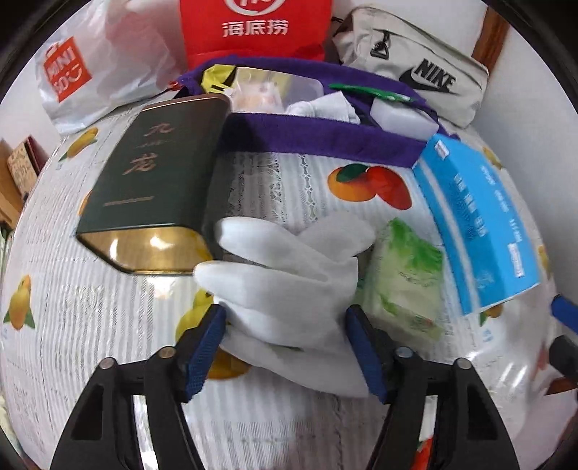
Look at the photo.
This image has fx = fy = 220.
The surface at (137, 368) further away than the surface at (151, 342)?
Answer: Nope.
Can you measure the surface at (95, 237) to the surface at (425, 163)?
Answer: 0.261 meters.
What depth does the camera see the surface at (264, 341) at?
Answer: 0.105 meters.
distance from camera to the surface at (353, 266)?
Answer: 0.112 meters.
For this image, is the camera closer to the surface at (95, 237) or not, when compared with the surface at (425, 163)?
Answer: Yep.
